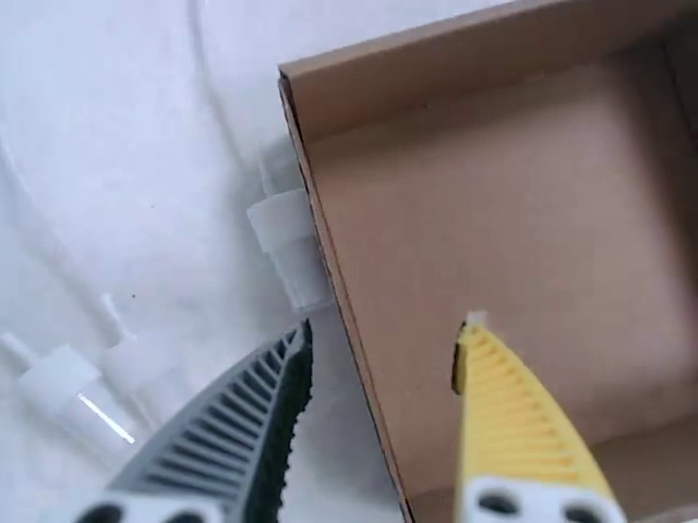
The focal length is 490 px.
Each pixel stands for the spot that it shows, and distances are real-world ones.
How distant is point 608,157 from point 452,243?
72mm

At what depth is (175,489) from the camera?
3.12 inches

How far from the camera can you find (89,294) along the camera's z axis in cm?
18.4

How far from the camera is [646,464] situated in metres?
0.17

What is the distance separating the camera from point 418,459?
0.18m

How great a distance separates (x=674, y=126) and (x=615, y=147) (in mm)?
27

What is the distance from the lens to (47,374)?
0.16 meters

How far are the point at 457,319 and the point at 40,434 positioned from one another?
15.9cm

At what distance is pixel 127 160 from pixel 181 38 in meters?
0.05

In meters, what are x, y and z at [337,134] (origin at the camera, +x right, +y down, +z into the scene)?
(-0.005, -0.050, 0.191)

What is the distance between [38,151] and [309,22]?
0.12 metres

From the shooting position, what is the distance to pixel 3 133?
187mm

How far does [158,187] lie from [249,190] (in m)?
0.03

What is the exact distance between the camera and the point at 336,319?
18.8 centimetres

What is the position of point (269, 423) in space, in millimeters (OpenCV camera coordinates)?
(-16, 31, 94)

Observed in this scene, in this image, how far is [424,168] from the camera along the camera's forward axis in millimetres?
192

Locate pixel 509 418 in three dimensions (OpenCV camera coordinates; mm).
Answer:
(31, 30, 95)

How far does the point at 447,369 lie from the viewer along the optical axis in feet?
0.61
